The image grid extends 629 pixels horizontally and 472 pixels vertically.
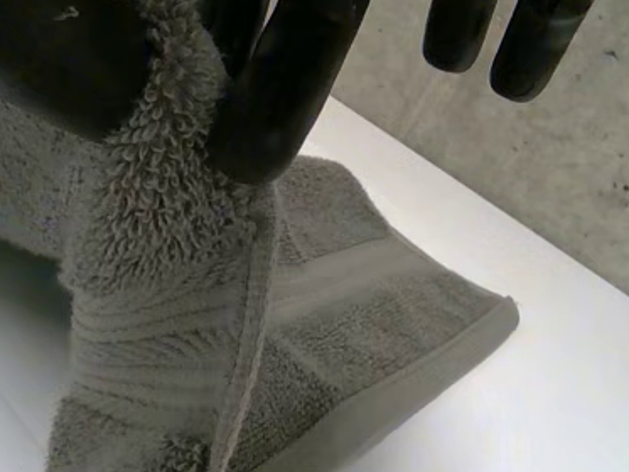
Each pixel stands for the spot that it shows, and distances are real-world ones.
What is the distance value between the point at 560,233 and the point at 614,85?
5.48 inches

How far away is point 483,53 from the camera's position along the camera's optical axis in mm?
660

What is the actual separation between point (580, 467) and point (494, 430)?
0.169 ft

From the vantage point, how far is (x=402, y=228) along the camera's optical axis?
525 millimetres

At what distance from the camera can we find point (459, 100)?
680 millimetres

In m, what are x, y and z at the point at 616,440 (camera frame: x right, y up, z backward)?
(0.175, -0.119, -0.398)

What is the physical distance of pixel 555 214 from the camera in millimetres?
643

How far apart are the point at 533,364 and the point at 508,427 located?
8.1 centimetres

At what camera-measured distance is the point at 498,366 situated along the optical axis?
40.9cm

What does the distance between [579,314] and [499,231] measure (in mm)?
112

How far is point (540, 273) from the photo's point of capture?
57.1 centimetres

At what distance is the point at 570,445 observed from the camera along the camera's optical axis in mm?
374

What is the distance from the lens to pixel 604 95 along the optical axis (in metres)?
0.61

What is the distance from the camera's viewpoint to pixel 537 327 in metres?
0.48

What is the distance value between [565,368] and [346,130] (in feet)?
1.08

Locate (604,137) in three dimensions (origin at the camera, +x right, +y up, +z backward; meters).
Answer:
(0.256, 0.087, -0.612)

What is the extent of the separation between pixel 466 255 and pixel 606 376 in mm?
135

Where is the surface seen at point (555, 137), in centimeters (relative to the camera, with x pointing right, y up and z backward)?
(22.1, 9.1, -63.4)
